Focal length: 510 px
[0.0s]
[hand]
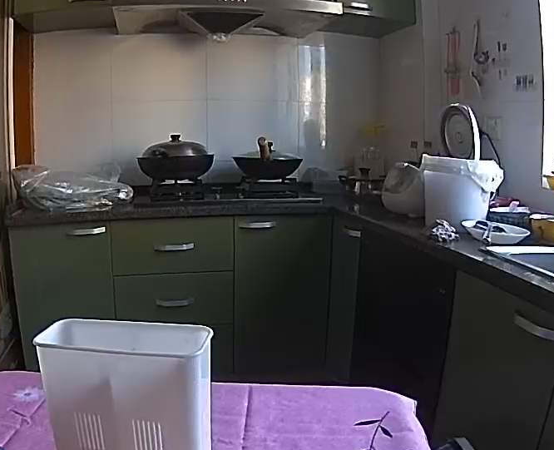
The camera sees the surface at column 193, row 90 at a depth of 2.4 m.
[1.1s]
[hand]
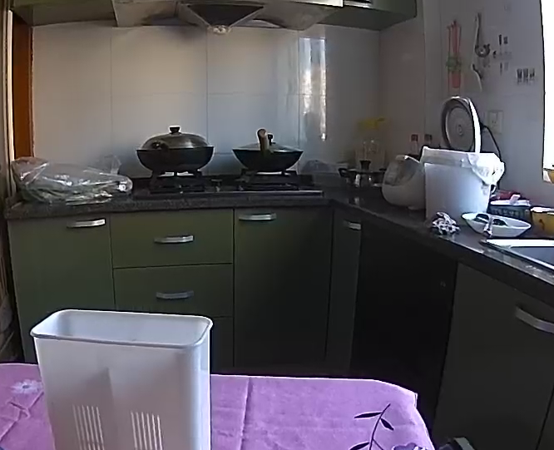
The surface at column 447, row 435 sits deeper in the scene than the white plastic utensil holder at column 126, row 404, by 0.8 m.
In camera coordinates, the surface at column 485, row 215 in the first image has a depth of 1.5 m.
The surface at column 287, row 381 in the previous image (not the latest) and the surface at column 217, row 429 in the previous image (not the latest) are 1.7 m apart.
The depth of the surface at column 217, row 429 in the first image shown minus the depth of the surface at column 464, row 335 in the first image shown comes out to -0.6 m.
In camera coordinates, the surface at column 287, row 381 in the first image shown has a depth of 2.1 m.
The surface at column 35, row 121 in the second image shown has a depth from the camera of 2.2 m.
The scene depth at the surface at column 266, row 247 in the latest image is 2.0 m.
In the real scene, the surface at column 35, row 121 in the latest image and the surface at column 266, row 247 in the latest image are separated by 1.3 m, point to point.
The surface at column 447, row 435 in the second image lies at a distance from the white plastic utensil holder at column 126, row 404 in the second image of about 1.1 m.
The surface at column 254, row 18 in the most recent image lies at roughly 2.3 m from the camera.
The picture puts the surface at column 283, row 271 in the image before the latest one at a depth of 2.1 m.
